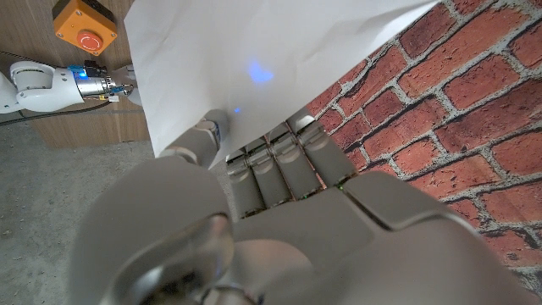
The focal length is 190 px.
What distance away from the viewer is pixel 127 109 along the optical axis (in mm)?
674

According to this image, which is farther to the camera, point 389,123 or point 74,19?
point 389,123

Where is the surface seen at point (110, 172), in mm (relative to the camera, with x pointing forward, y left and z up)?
(747, 620, -54)

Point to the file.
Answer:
[255,59]

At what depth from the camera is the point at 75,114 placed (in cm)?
60.2

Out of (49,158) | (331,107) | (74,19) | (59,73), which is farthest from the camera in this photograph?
(49,158)

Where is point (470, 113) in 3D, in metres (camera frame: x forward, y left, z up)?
(0.364, -0.392, 0.077)

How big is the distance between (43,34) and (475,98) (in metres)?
0.864

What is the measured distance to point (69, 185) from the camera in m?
0.671

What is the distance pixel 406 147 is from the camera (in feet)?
1.493

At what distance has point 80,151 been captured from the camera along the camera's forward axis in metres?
0.726

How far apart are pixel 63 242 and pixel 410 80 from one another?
108.5 centimetres

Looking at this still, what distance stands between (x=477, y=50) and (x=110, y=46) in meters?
0.777

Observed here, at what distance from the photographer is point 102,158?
2.468 ft

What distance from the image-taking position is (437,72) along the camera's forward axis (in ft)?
1.277

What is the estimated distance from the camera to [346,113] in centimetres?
55.5

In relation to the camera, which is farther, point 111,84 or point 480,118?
point 111,84

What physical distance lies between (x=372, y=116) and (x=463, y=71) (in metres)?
0.179
